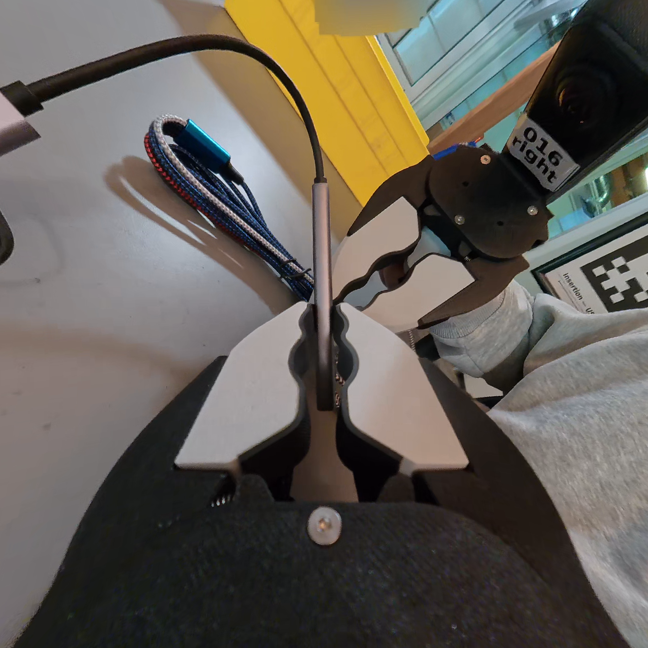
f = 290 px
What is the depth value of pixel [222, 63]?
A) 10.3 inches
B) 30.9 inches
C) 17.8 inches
A
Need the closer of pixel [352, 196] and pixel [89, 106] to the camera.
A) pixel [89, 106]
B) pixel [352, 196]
A
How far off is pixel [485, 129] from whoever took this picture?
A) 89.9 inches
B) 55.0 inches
A
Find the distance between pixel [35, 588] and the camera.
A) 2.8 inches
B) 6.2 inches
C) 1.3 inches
A
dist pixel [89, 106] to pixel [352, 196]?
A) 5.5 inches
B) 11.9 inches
B
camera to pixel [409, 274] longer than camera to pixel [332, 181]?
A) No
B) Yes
A
